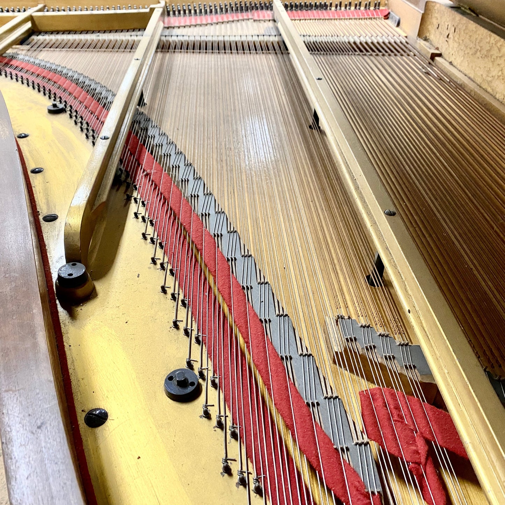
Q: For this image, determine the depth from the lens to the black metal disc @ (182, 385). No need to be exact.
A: about 30 inches
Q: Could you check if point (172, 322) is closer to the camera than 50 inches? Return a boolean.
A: true
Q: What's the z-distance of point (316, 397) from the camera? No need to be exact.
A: about 30 inches
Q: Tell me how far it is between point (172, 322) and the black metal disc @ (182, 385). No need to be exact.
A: about 4 inches
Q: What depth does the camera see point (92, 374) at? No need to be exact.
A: about 30 inches
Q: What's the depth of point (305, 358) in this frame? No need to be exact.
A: about 31 inches
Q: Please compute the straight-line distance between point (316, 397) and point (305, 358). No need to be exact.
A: about 2 inches
